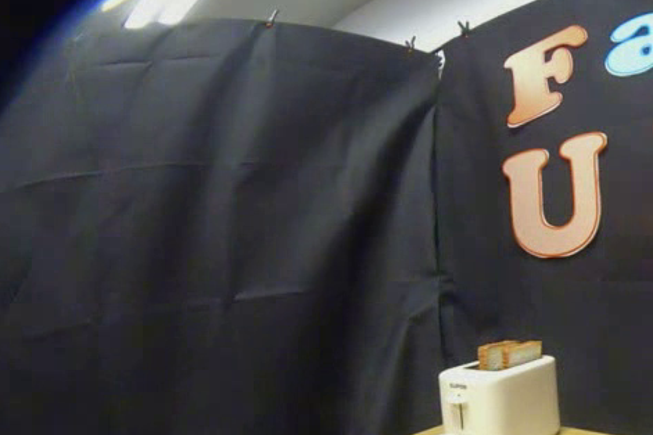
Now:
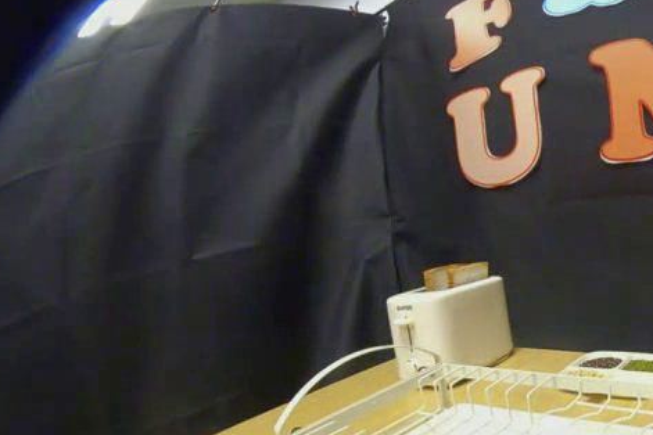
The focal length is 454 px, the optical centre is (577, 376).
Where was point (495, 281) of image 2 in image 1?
[548, 362]
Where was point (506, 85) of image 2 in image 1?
[566, 149]
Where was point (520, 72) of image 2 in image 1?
[581, 137]
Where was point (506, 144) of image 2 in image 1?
[563, 213]
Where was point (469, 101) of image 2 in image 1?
[526, 162]
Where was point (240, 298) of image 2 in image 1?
[280, 345]
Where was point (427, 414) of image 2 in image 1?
out of view
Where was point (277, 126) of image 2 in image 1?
[329, 169]
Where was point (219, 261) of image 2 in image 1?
[261, 304]
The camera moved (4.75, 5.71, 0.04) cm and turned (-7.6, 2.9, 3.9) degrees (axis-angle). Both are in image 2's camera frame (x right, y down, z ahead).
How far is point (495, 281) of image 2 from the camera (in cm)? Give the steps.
In image 1: (548, 362)
Lens distortion: too large to triangulate
Estimated depth ≈ 72.7 cm
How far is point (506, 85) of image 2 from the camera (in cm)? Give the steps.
In image 1: (566, 149)
Lens distortion: too large to triangulate
Estimated depth ≈ 75.6 cm
